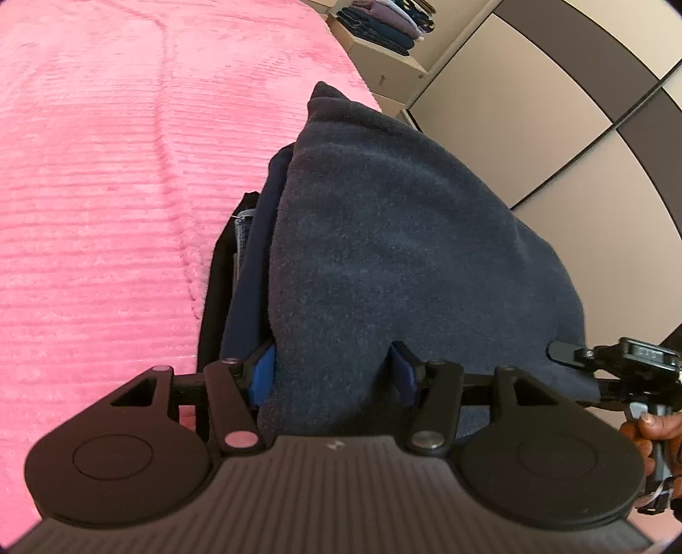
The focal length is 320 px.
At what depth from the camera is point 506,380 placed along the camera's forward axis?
81 millimetres

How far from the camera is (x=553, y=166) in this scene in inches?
37.36

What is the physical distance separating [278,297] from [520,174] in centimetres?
128.8

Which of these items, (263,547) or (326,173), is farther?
(326,173)

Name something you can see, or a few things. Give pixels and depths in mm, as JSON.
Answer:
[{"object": "pink ribbed bedspread", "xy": [106, 191], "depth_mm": 254}, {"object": "pale cabinet", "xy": [387, 70], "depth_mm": 1063}]

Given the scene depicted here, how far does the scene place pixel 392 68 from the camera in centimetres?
106.1

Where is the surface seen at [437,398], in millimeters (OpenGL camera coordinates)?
(25, -30, -76)

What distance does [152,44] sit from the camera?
0.386 meters

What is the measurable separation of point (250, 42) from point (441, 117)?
1.133m

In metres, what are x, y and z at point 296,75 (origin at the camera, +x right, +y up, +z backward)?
(-0.088, 0.412, -0.523)

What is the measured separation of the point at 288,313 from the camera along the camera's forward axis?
12.3 centimetres

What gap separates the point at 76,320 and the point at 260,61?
0.559 metres

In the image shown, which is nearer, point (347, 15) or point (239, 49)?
point (239, 49)

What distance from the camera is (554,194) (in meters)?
0.964

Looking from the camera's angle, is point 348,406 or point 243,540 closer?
point 243,540

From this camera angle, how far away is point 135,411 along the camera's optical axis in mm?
62

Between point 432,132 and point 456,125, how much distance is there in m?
0.148

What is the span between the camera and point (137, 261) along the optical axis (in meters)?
0.247
